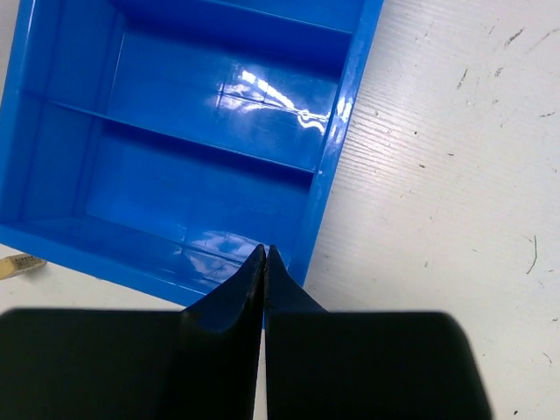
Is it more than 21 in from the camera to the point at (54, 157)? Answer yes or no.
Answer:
No.
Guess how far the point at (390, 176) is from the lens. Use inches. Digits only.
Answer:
10
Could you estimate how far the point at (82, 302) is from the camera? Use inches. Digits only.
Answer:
12
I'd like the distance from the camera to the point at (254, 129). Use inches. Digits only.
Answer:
10
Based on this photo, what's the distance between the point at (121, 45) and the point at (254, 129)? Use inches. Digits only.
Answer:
5
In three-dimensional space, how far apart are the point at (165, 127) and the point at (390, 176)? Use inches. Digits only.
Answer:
7
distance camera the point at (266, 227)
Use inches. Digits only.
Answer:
10
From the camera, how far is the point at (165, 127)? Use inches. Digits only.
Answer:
11
